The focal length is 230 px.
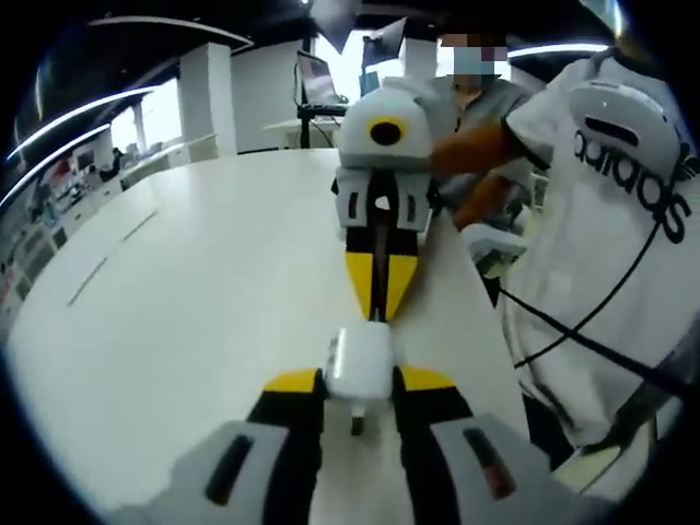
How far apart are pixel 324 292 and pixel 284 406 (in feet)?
0.411

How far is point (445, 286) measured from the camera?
0.203 metres

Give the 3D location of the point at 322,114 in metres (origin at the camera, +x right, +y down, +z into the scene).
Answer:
(-0.118, -0.539, 0.713)

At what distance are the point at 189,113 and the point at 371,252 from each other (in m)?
4.898

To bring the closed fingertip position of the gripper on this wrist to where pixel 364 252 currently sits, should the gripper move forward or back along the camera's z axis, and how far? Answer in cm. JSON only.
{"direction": "forward", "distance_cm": 4.8}

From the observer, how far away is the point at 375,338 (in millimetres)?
115

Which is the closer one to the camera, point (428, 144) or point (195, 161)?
point (428, 144)

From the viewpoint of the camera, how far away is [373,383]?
97 mm

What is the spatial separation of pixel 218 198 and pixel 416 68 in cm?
504.3

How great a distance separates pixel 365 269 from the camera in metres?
0.167

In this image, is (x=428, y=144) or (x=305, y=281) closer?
(x=428, y=144)

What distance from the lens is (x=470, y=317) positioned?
17.2cm

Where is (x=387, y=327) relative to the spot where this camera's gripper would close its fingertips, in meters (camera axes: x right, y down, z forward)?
(0.022, -0.012, 0.007)

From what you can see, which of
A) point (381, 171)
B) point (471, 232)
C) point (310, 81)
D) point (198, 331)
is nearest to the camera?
point (198, 331)

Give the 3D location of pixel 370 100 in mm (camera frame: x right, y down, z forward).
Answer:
(12, -122, 143)

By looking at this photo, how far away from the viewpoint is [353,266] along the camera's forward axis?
0.551 feet

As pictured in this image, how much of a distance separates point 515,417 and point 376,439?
9.6cm

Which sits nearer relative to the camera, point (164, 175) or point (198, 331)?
point (198, 331)

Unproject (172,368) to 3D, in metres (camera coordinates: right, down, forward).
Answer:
(-0.143, 0.083, 0.124)

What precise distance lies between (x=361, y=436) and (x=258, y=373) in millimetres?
79

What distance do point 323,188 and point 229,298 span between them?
0.265 metres

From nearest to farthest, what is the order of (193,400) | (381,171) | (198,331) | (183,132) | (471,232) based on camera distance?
(193,400) → (198,331) → (381,171) → (471,232) → (183,132)

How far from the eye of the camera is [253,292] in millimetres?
194

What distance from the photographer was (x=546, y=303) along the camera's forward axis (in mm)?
217

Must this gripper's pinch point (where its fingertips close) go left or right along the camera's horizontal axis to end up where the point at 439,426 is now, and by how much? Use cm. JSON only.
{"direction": "right", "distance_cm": 3.1}

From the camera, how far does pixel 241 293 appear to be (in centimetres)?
19.2

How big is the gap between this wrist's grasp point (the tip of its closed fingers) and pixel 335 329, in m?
0.044
